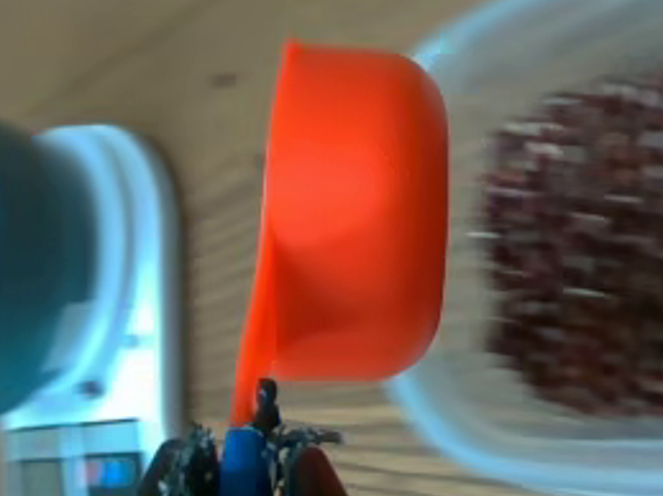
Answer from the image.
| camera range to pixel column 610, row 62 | 0.217 m |
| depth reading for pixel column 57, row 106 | 0.532 m |
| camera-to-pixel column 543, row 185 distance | 0.239 m |
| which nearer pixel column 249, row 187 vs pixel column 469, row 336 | pixel column 469, row 336 |
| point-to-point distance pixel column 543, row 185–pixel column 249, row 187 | 0.174 m |
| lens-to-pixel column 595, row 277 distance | 0.227 m |
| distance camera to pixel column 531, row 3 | 0.200 m |
